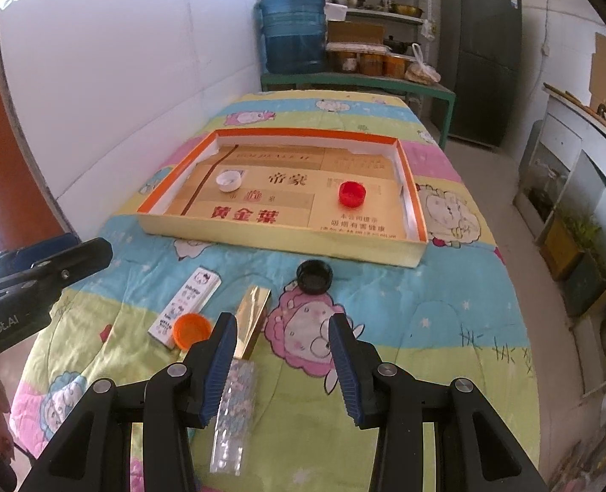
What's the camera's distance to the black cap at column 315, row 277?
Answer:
Roughly 0.216m.
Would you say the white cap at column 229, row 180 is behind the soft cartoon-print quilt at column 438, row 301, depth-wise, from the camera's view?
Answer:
Yes.
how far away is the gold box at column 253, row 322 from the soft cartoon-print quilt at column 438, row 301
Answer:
Roughly 0.158m.
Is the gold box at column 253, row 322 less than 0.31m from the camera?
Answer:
Yes.
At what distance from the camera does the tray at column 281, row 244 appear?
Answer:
Roughly 0.241m.
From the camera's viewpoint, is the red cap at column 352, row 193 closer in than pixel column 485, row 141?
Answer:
Yes.
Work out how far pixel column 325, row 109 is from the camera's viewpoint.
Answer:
Roughly 0.554m.
